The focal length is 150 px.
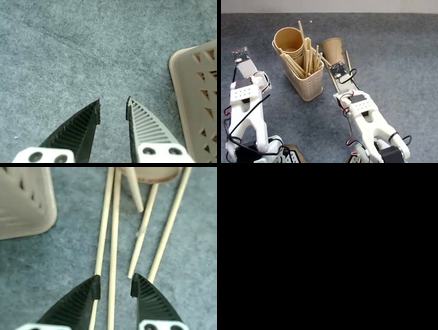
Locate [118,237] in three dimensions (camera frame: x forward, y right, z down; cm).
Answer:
(14.2, 0.9, -1.0)

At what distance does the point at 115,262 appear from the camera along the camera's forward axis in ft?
0.45

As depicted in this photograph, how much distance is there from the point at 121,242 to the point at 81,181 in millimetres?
66

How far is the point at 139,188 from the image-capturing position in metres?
0.15

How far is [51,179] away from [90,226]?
5.4cm

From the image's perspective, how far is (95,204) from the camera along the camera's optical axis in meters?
0.14

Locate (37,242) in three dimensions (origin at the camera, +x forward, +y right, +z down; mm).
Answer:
(134, -61, -5)

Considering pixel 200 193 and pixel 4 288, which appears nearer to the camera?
pixel 4 288

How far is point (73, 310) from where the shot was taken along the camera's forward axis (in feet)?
0.29

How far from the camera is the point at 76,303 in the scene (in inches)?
3.65

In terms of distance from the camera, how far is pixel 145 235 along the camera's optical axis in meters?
0.15

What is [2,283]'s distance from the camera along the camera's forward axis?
0.13 metres

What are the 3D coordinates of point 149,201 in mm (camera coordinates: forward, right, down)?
(145, 38, -44)

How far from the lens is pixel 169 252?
0.488ft

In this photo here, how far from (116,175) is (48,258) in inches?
3.83

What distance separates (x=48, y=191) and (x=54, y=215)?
21 mm

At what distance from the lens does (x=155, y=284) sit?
14.6 centimetres

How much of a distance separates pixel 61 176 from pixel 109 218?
57mm

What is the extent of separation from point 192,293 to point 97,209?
124 millimetres
